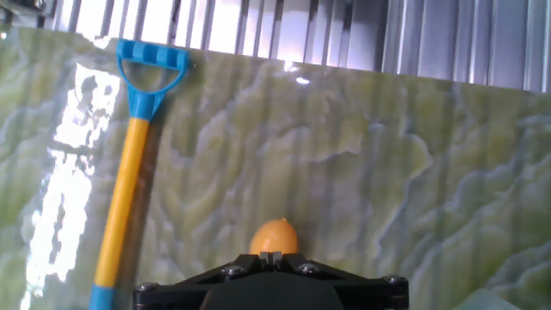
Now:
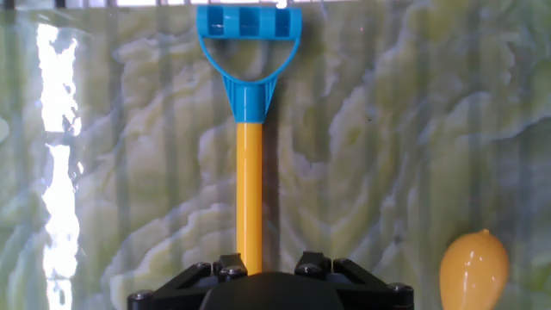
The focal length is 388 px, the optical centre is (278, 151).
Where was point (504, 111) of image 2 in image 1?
[318, 142]
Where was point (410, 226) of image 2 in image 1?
[242, 213]
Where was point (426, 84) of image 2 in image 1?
[268, 116]
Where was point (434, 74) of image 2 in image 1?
[274, 110]
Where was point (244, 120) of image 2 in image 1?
[135, 116]
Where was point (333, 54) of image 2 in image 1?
[209, 86]
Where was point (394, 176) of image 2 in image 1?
[237, 175]
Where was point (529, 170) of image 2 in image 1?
[331, 186]
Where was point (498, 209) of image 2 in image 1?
[306, 211]
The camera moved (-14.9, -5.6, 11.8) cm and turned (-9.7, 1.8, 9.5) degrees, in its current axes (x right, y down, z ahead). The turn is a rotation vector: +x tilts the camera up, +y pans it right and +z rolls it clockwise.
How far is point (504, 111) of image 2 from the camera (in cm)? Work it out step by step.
Match in image 1: (318, 142)
Lens distortion: small
With the camera's turn undone = (318, 142) rotated by (9.7, -1.8, -9.5) degrees = (299, 70)
Disparity in x = 299 - 504 = -205 px
Pixels from centre = 299 - 278 = 21 px
Depth = (focal length * move right - pixels from centre * move ahead) / disparity = (388 * (-14.9) - 21 * 11.8) / (-205) = (-5781.2 - 247.8) / (-205) = -6029 / (-205) = 29.4 cm
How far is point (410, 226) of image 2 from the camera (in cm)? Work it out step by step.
Match in image 1: (242, 213)
Lens distortion: small
With the camera's turn undone = (242, 213) rotated by (9.7, -1.8, -9.5) degrees = (235, 153)
Disparity in x = 235 - 410 = -175 px
Pixels from centre = 235 - 278 = -43 px
Depth = (focal length * move right - pixels from centre * move ahead) / disparity = (388 * (-14.9) - (-43) * 11.8) / (-175) = (-5781.2 - (-507.4)) / (-175) = -5273.8 / (-175) = 30.1 cm
